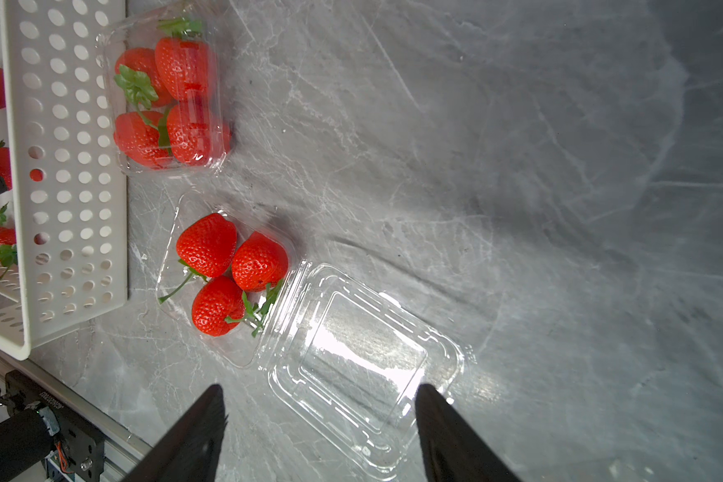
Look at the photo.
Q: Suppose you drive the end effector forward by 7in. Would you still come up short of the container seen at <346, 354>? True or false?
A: False
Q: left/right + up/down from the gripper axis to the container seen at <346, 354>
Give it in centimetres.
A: Right 1.8cm; down 7.1cm
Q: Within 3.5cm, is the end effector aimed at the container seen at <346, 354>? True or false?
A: False
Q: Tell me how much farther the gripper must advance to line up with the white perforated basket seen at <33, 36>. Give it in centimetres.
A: 16.1cm
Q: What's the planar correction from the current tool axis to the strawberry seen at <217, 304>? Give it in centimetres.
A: Left 7.7cm; down 4.2cm
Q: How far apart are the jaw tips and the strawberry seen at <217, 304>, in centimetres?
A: 13.3cm
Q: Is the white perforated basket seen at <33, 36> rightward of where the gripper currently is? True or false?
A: False
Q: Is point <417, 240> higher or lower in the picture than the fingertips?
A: Higher
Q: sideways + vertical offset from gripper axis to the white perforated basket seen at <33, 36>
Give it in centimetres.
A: Left 19.7cm; up 12.0cm
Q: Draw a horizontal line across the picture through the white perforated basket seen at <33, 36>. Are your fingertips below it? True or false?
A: True
